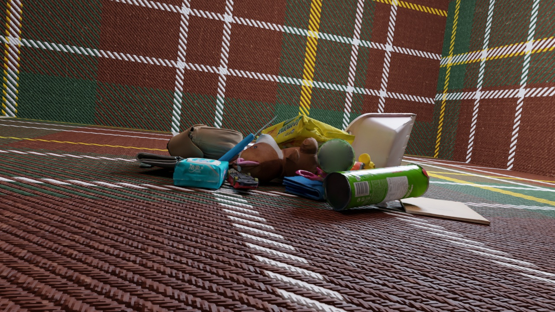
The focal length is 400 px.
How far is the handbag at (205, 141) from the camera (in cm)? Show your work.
Edges: (169, 140), (238, 143)
Physical span parallel to the image plane ≈ 17.4 cm
Span in the image = √((238 - 169)² + (143 - 140)²) = 69 px
Depth = focal length · physical span / span in the image = 400 · 17.4 / 69 = 100.9 cm
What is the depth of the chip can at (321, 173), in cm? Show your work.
Edges: (298, 175), (369, 157)
Physical span parallel to the image plane ≈ 18.7 cm
Span in the image = √((369 - 298)² + (175 - 157)²) = 73 px
Depth = focal length · physical span / span in the image = 400 · 18.7 / 73 = 102.5 cm
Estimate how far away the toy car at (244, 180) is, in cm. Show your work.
Edges: (227, 176), (257, 187)
Physical span parallel to the image plane ≈ 6.4 cm
Span in the image = √((257 - 227)² + (187 - 176)²) = 32 px
Depth = focal length · physical span / span in the image = 400 · 6.4 / 32 = 80.0 cm
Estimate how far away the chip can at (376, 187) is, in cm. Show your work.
Edges: (324, 192), (429, 181)
Physical span parallel to the image plane ≈ 20.0 cm
Span in the image = √((429 - 324)² + (192 - 181)²) = 106 px
Depth = focal length · physical span / span in the image = 400 · 20.0 / 106 = 75.5 cm
